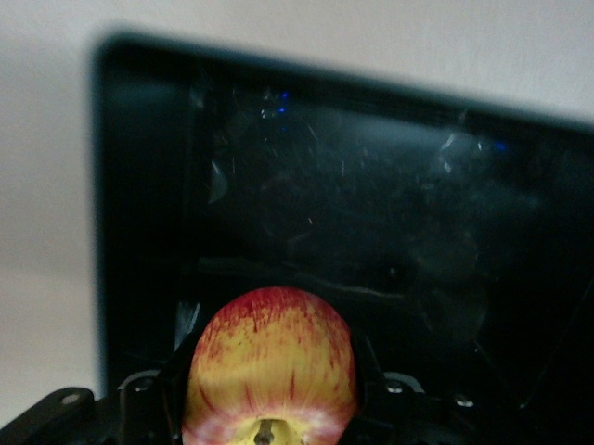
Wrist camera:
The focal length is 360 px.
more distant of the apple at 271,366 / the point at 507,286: The point at 507,286
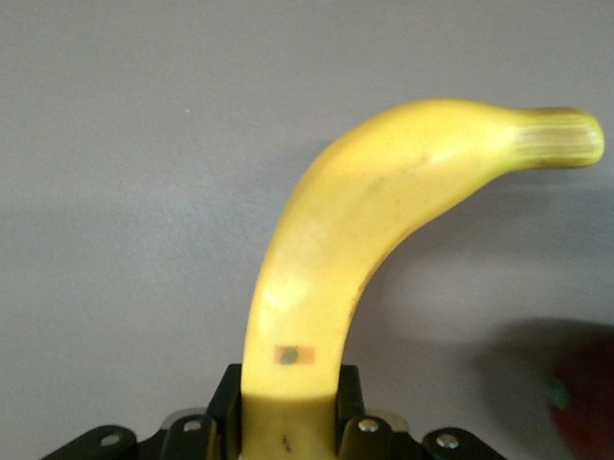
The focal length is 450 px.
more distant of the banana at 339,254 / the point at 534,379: The point at 534,379
